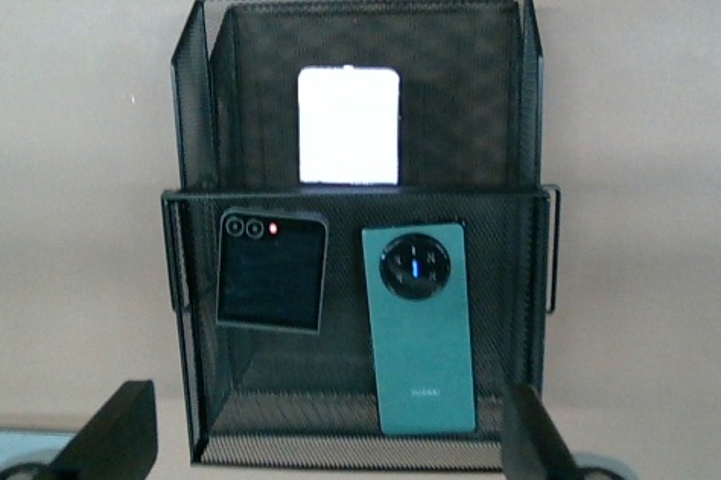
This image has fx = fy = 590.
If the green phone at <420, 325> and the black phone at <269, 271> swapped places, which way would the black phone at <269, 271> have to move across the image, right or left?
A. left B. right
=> B. right
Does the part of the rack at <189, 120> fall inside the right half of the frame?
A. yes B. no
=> B. no
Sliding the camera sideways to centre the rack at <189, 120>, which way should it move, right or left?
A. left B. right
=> A. left
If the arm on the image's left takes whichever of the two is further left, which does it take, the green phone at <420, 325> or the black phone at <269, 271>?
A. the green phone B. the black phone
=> B. the black phone
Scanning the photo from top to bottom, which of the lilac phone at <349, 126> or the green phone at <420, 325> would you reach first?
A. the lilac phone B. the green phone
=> A. the lilac phone
